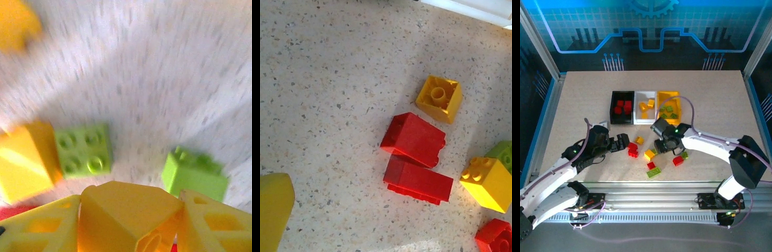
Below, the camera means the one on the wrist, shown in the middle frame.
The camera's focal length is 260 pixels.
How far forward, along the gripper's axis, is the small yellow brick at [440, 98] from the tips of the jaws? The small yellow brick at [440, 98]: 5.4 in.
Measure how far the green brick at [507, 157] is from the gripper's fingertips. 7.5 in away.
What's the horizontal offset of the small yellow brick at [440, 98] from the tool tip in this view? It comes to 0.8 in to the right.
how far left or right do the fingers have to go to be in line with the larger yellow brick at [489, 183] From here, 2.5 in to the right.
How far does the hand need to go straight ahead to be even with the larger yellow brick at [489, 183]? Close to 4.0 in.
